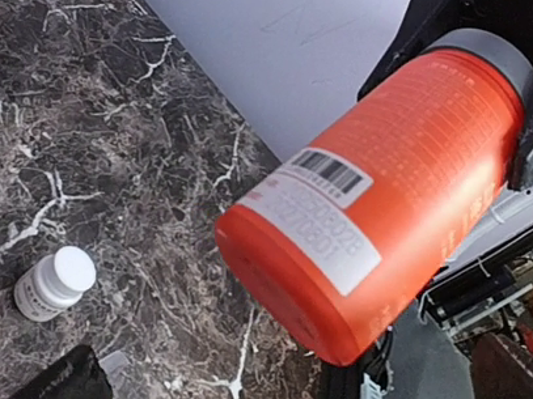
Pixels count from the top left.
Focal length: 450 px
If the image were mistakenly rotated 180 degrees, which side of centre would the small white bottle near (x=55, y=283) land on, right or left?

right

First claim: the orange bottle near (x=338, y=240) is closer to the camera than the small white bottle near (x=55, y=283). Second claim: the small white bottle near (x=55, y=283) is closer to the camera than the orange bottle near (x=338, y=240). Which should be rejected, the first claim or the second claim?

the second claim

Which side of the small white bottle near (x=55, y=283), left or right from the camera's view, can a gripper come in from sideways with no risk of bumping the orange bottle near (x=338, y=240)?

left

Which would a lidar pulse from the camera bounce back from sooner: the orange bottle near (x=338, y=240) or the small white bottle near (x=55, y=283)?

the orange bottle

